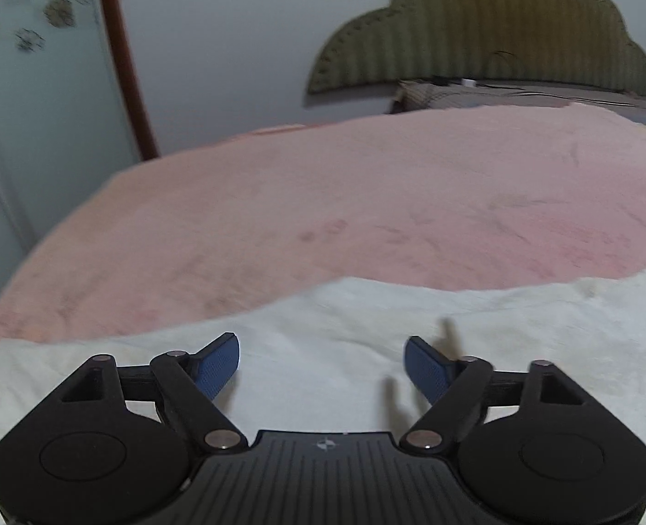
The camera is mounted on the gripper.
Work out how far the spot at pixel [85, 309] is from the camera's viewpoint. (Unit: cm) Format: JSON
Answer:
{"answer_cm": 27.7}
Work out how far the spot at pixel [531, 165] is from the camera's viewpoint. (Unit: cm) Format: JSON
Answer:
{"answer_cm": 40.6}
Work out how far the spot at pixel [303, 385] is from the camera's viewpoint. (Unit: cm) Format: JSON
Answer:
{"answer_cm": 18.4}
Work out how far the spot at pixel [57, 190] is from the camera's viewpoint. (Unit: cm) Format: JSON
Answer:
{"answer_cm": 84.2}
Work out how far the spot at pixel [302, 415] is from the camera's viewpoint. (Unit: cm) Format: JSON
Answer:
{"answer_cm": 16.9}
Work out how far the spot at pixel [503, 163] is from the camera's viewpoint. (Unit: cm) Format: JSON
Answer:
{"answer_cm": 42.2}
